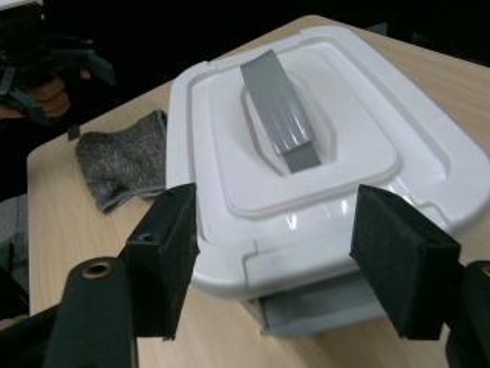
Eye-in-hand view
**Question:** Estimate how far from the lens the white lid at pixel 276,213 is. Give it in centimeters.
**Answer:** 17.5 centimeters.

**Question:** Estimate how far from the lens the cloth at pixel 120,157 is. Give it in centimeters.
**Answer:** 41.6 centimeters.

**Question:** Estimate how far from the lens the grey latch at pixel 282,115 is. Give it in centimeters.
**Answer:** 19.8 centimeters.

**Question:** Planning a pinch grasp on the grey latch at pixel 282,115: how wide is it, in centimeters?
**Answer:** About 2.5 centimeters across.

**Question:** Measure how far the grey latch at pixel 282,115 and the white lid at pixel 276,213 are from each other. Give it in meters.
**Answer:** ~0.061 meters

